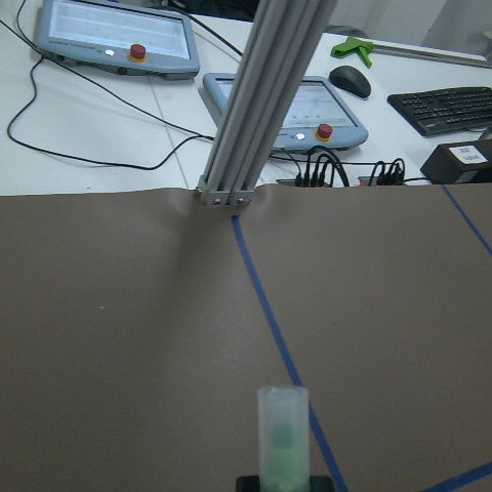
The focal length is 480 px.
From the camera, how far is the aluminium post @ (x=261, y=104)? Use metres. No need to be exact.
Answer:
The depth is 0.50 m.
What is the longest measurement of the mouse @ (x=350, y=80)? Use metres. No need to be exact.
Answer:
0.10 m, roughly.
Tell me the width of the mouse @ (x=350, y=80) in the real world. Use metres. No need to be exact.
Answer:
I'd estimate 0.06 m.
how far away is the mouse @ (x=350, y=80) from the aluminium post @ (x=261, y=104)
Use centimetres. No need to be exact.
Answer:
Close to 71 cm.
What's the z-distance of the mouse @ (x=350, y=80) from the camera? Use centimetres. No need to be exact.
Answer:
Looks like 112 cm.
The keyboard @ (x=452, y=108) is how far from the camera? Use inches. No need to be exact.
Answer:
About 48 in.
